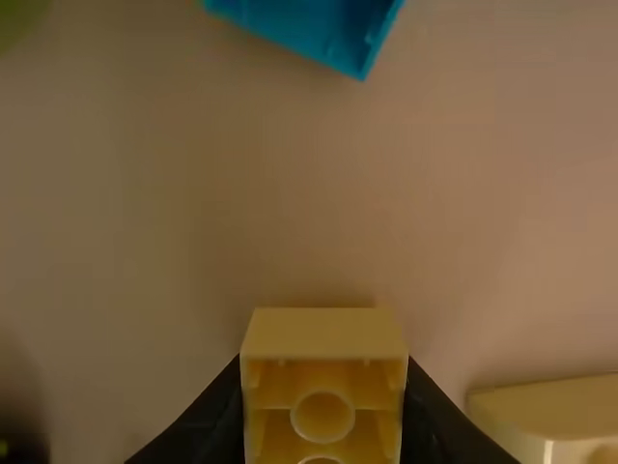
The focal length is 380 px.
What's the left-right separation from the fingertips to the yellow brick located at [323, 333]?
The lateral offset of the yellow brick located at [323, 333] from the gripper fingertips is 0.1 centimetres to the right.
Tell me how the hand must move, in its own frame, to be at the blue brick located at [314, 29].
Your fingertips get to the blue brick located at [314, 29] if you move the hand 0.1 centimetres to the left, 7.6 centimetres up and 0.6 centimetres forward.
